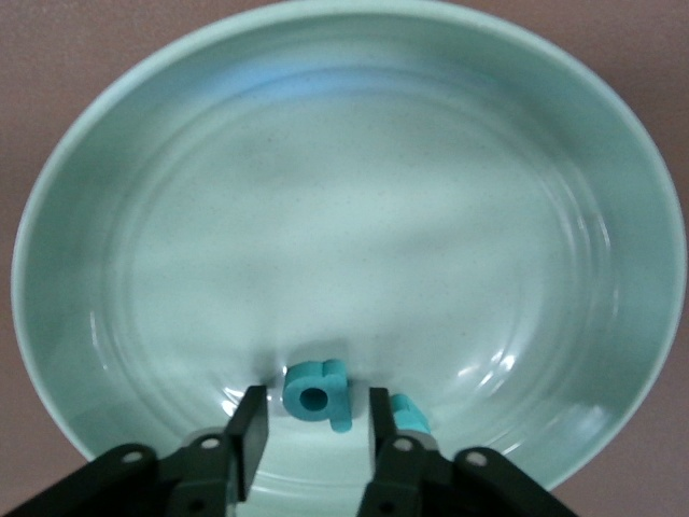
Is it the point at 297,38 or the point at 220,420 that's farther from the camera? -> Seen from the camera, of the point at 297,38 and the point at 220,420 the further one is the point at 220,420.
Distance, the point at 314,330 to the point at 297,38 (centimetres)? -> The distance separating the point at 314,330 and the point at 297,38 is roughly 9.3 centimetres.
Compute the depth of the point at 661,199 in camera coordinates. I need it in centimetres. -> The camera's distance to the point at 661,199 comes out to 11.0 centimetres.
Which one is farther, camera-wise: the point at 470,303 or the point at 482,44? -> Of the point at 470,303 and the point at 482,44, the camera is farther from the point at 470,303.
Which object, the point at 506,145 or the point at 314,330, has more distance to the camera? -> Out of the point at 506,145 and the point at 314,330, the one further from the camera is the point at 314,330.
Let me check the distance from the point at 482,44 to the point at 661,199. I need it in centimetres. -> The estimated distance from the point at 661,199 to the point at 482,44 is 6.4 centimetres.
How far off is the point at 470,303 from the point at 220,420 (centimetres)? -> The 3D distance between the point at 220,420 and the point at 470,303 comes to 10.7 centimetres.
